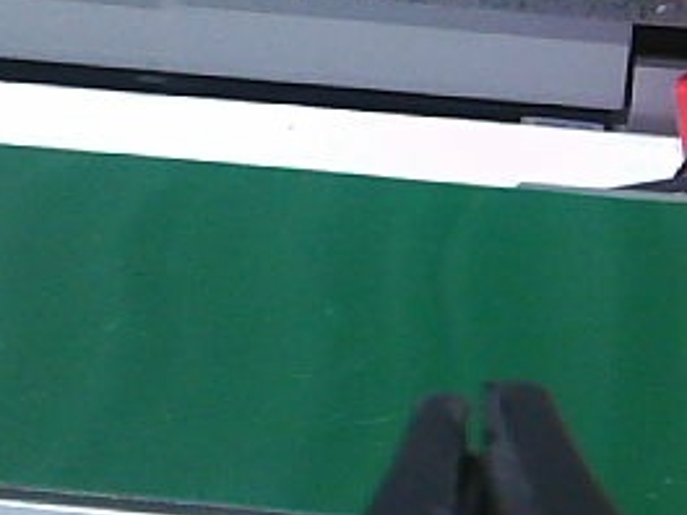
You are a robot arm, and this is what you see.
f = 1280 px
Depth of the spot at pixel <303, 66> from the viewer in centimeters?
~61.2 centimetres
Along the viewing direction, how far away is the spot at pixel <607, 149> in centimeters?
~57.1 centimetres
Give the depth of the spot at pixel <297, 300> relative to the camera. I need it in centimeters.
~34.0 centimetres
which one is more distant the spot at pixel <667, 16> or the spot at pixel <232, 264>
the spot at pixel <667, 16>
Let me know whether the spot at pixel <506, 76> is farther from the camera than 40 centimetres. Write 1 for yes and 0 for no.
1
